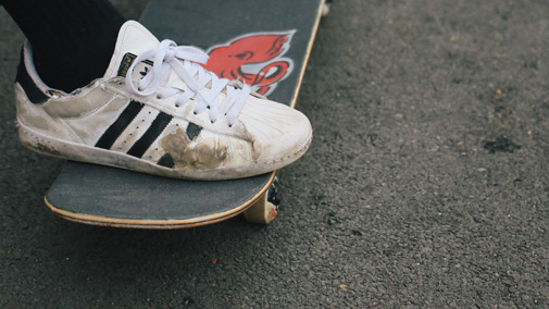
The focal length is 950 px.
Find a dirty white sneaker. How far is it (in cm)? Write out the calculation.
Location: (159, 115)
Opposite edges: (15, 96), (311, 135)
Span in the image = sqrt((311 - 15)^2 + (135 - 96)^2) = 299 px
True span: about 28.3 cm
Depth = focal length * true span / span in the image = 950 * 28.3 / 299 = 89.9 cm
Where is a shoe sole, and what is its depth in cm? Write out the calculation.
Location: (138, 163)
Opposite edges: (21, 141), (297, 159)
Span in the image = sqrt((297 - 21)^2 + (159 - 141)^2) = 277 px
True span: about 26.7 cm
Depth = focal length * true span / span in the image = 950 * 26.7 / 277 = 91.6 cm
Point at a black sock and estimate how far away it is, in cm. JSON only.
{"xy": [63, 17], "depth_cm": 88.4}
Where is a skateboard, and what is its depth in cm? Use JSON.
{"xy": [237, 53], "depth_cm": 108.3}
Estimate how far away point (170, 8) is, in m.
1.160
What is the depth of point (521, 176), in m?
0.992
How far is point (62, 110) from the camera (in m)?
0.906
